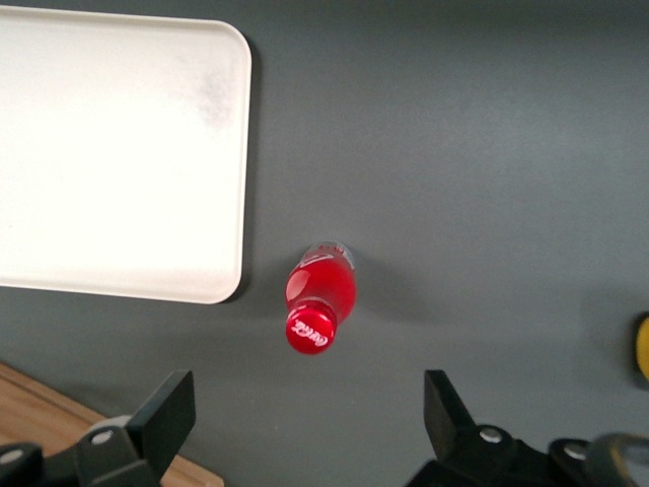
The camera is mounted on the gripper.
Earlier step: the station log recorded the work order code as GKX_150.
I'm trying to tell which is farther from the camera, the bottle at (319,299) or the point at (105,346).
the point at (105,346)
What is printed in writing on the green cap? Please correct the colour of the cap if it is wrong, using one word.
Red
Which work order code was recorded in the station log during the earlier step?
The work order code recorded in the station log was GKX_150.
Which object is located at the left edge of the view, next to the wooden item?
The black gripper finger is next to the wooden item.
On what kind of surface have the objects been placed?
The objects have been placed on a plain, smooth grey surface.
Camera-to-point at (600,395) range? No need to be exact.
around 40cm
